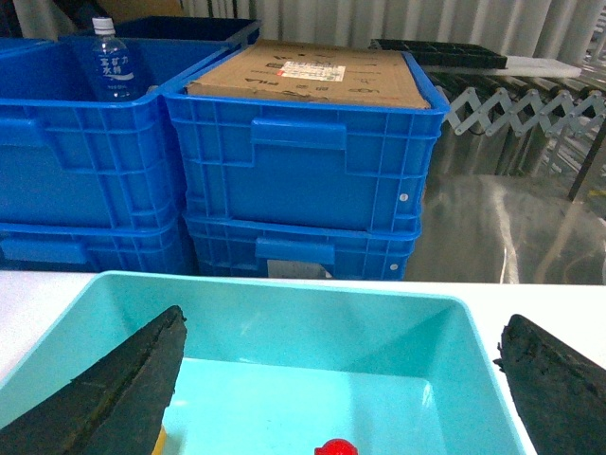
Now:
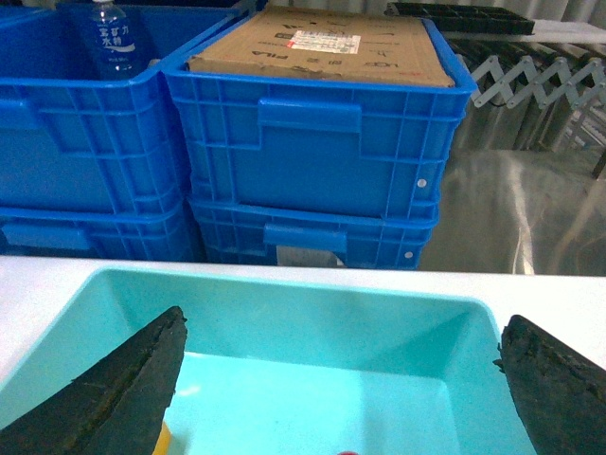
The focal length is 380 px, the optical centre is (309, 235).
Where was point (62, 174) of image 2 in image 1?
[63, 190]
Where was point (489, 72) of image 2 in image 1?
[467, 102]
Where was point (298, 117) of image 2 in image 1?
[288, 135]
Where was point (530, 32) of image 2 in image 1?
[504, 67]
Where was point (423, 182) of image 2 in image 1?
[405, 196]
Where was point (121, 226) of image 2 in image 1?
[118, 239]
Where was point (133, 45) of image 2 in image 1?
[131, 74]
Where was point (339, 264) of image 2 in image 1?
[328, 277]
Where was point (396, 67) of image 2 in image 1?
[377, 93]
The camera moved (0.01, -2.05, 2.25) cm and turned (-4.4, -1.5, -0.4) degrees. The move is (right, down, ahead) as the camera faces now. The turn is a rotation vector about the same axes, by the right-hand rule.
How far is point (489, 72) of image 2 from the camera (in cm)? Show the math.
Match in image 1: (467, 102)
Lens distortion: small
Without the rotation = (467, 102) rotated by (4.4, 1.5, 0.4) degrees = (485, 68)
Shift in x = 485 - 489 = -4 px, too small to triangulate
Depth by eye ≈ 109.0 cm
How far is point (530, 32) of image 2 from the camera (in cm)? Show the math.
Match in image 1: (504, 67)
Lens distortion: small
Without the rotation = (504, 67) rotated by (4.4, 1.5, 0.4) degrees = (526, 30)
Shift in x = 526 - 530 = -4 px, too small to triangulate
Depth by eye ≈ 118.6 cm
